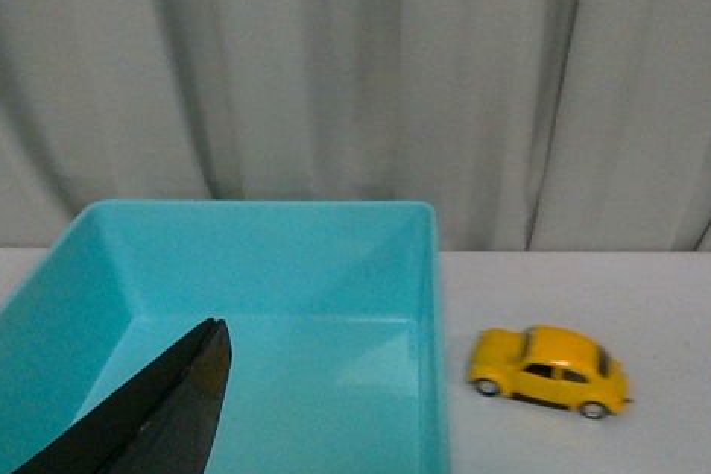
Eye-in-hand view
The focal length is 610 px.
(1) Is the turquoise bin seen at <330, 451> to your left, gripper-wise?
Solution: Yes.
(2) How far ahead of the fingertips, along the approach axis, is the turquoise bin seen at <330, 451>? Reply in plain English.
Solution: The turquoise bin seen at <330, 451> lies ahead of the gripper tips, along the gripper axis, by 166 mm.
(3) Please tell me if, in the camera image, the end effector must shift up or down to be aimed at the turquoise bin seen at <330, 451>. Reply in plain English.
Solution: To point straight at the turquoise bin seen at <330, 451>, the robot's hand shifts in its camera picture down.
